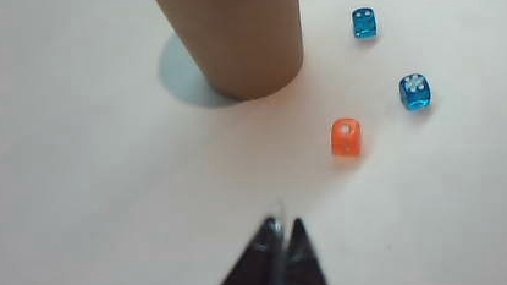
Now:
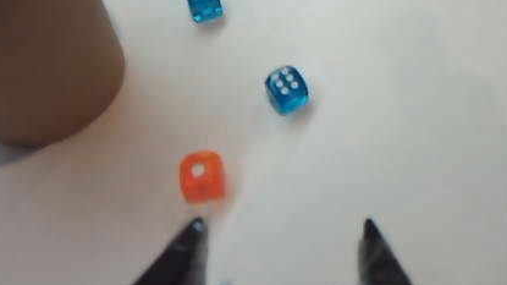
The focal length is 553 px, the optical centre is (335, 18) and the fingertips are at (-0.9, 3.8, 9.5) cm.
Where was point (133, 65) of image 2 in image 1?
[308, 59]
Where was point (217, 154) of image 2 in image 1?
[359, 123]
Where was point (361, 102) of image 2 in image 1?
[471, 111]
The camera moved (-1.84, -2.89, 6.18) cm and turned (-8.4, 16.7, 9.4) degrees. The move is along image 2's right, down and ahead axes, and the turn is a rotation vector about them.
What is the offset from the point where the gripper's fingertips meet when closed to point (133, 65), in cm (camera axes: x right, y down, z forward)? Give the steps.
Same point in image 1: (308, 59)
Lens distortion: small
Corrected for the turn = (308, 59) rotated by (8.4, -16.7, -9.4) degrees = (141, -4)
Disparity in y = -4 − 65 = -69 px
Pixels from centre = -4 − 18 = -22 px
Depth = (focal length × move down − pixels from centre × move ahead) ÷ disparity = (553 × (-2.89) − (-22) × 6.18) ÷ (-69) = (-1598.17 − (-135.96)) ÷ (-69) = -1462.21 ÷ (-69) = 21.2 cm
Right of the camera = (x − centre x) × depth ÷ focal length = (133 − 335) × 21.2 ÷ 553 = -7.7 cm
Down from the camera = (y − centre y) × depth ÷ focal length = (65 − 18) × 21.2 ÷ 553 = 1.8 cm
From the fingertips = (right, down, depth) − fingertips = (-7.7, 1.8, 21.2) − (-0.9, 3.8, 9.5) = (-6.8, -2.0, 11.7) cm
Would closing now pinch that exact spot? no
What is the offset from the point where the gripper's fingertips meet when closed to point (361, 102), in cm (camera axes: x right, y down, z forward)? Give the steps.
Same point in image 1: (471, 111)
Lens distortion: small
Corrected for the turn = (471, 111) rotated by (8.4, -16.7, -9.4) degrees = (313, 18)
Disparity in y = 18 − 102 = -84 px
Pixels from centre = 18 − 18 = 0 px
Depth = (focal length × move down − pixels from centre × move ahead) ÷ disparity = (553 × (-2.89) − 0 × 6.18) ÷ (-84) = (-1598.17 − 0) ÷ (-84) = -1598.17 ÷ (-84) = 19.0 cm
Right of the camera = (x − centre x) × depth ÷ focal length = (361 − 335) × 19.0 ÷ 553 = 0.9 cm
Down from the camera = (y − centre y) × depth ÷ focal length = (102 − 18) × 19.0 ÷ 553 = 2.9 cm
From the fingertips = (right, down, depth) − fingertips = (0.9, 2.9, 19.0) − (-0.9, 3.8, 9.5) = (1.8, -0.9, 9.5) cm
Would closing now pinch that exact spot? no
